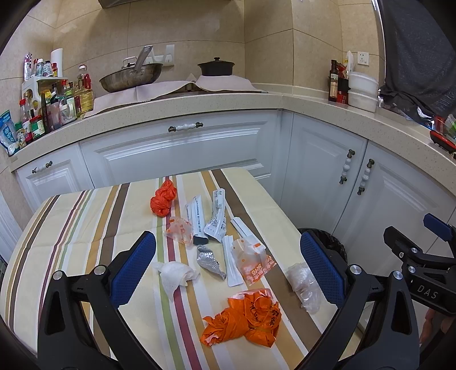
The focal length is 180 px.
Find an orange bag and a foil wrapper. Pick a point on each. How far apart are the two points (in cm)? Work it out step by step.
Orange bag: pixel (160, 203), depth: about 34.8 cm
Foil wrapper: pixel (206, 260), depth: about 25.1 cm
Offset across the image: about 13.3 cm
Depth offset = 34.8 - 25.1 = 9.7 cm
Straight-line distance = sqrt(offset across the image^2 + depth offset^2) = sqrt(13.3^2 + 9.7^2) = 16.5 cm
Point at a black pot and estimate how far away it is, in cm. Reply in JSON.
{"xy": [217, 67], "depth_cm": 71.3}
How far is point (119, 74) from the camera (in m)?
0.504
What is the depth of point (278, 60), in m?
0.739
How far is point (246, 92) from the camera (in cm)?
61.2
